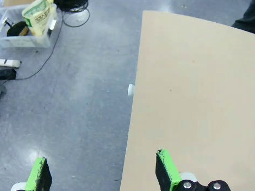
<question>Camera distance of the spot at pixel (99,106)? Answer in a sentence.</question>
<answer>The spot at pixel (99,106) has a depth from the camera of 1.36 m.</answer>
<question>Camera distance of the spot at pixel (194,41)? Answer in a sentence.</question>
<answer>The spot at pixel (194,41) has a depth from the camera of 0.47 m.</answer>
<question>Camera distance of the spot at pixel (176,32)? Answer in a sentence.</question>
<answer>The spot at pixel (176,32) has a depth from the camera of 0.47 m.</answer>
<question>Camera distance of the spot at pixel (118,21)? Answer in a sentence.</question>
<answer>The spot at pixel (118,21) has a depth from the camera of 1.63 m.</answer>
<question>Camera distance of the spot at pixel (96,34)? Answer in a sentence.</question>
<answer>The spot at pixel (96,34) has a depth from the camera of 1.58 m.</answer>
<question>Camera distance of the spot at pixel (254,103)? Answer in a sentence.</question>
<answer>The spot at pixel (254,103) has a depth from the camera of 0.41 m.</answer>
